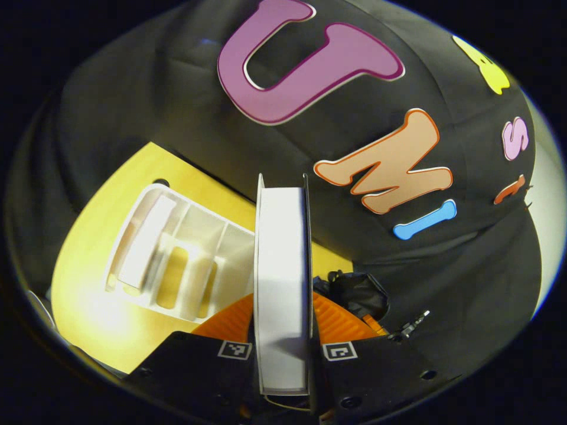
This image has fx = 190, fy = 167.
### Distance of point (275, 143) from camera < 80 cm? True or false?
true

### What's the as-the-crow-flies distance from the bookshelf at (175, 260) to the book at (282, 284)? No need to be exact.
The distance is about 40 cm.

### What's the distance to the book at (282, 284) from the camera position? No need to be exact.
Approximately 11 cm.

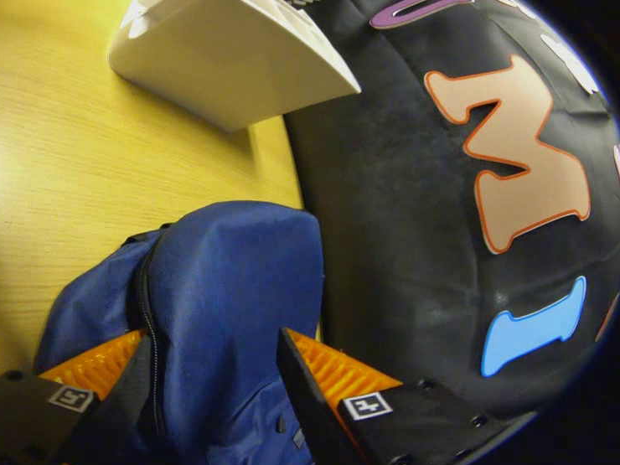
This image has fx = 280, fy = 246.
### Distance of the bookshelf at (224, 46) from camera < 30 cm? True or false?
true

### What's the as-the-crow-flies distance from point (431, 204) to the bookshelf at (224, 46)? No need to be exact.
The distance is about 38 cm.

### What's the distance to point (388, 179) from the camera position? No need to be exact.
Approximately 43 cm.

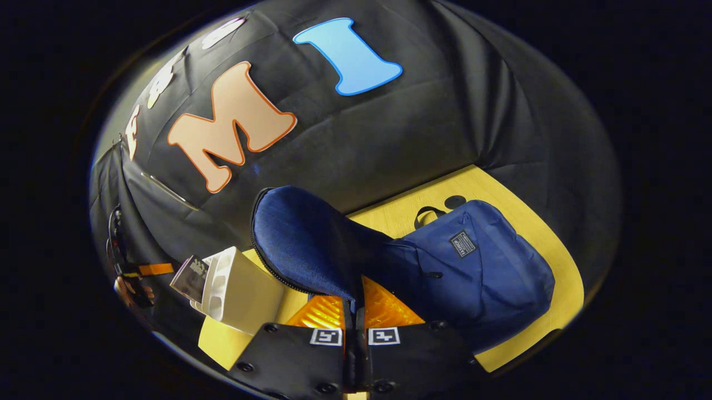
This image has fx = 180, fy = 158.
### Distance of point (445, 139) from camera < 91 cm? True or false?
true

### What's the as-the-crow-flies distance from point (248, 203) to point (466, 105)? No need to be exact.
The distance is about 65 cm.

### What's the distance to point (478, 105) from the camera position? No need to be exact.
Approximately 29 cm.

